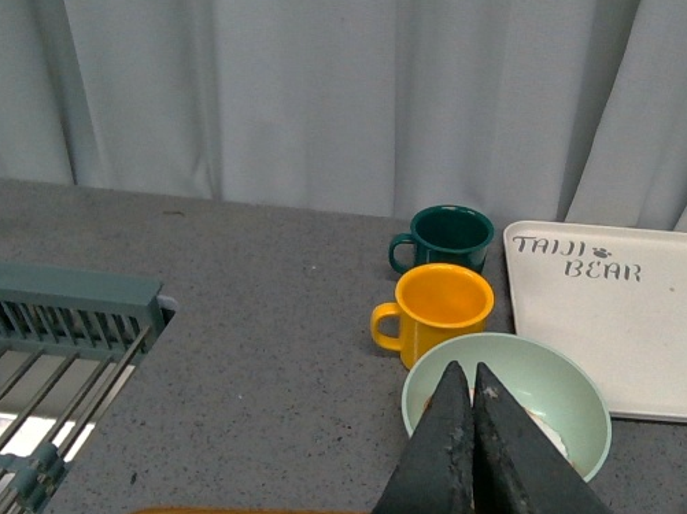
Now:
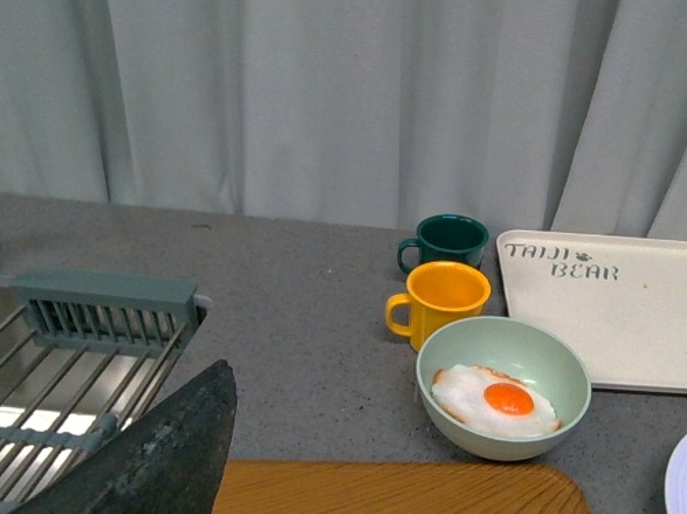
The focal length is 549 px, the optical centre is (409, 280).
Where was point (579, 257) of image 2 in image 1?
[597, 252]
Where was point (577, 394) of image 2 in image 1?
[594, 429]
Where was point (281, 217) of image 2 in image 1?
[264, 203]
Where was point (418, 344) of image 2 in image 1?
[409, 363]
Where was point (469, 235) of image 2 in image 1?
[471, 231]
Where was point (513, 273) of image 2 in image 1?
[521, 271]
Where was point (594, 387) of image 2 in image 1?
[613, 417]
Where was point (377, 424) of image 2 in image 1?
[357, 460]
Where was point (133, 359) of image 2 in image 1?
[95, 363]
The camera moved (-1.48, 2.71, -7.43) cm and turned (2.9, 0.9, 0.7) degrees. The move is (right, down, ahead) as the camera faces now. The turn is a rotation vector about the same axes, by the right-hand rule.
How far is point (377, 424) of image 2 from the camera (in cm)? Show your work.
In image 1: (357, 460)
Lens distortion: small
Corrected for the turn = (357, 460) rotated by (-2.9, -0.9, -0.7) degrees = (350, 492)
Shift in y = 492 - 424 = 68 px
Pixels from centre = 492 - 280 = 212 px
Depth = (focal length * move down - pixels from centre * move ahead) / shift = (549 * 2.71 - 212 * (-7.43)) / 68 = (1487.79 - (-1575.16)) / 68 = 3062.95 / 68 = 45.0 cm
